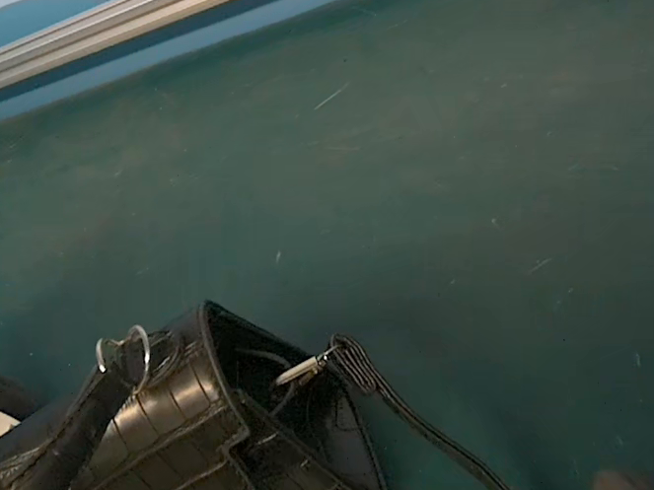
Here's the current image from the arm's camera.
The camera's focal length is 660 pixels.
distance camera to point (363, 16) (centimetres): 60
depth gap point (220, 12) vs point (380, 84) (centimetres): 12
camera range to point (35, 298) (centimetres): 59
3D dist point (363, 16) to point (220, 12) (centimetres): 15
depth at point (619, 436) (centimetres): 32
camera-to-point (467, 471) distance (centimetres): 34
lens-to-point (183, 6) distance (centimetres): 61
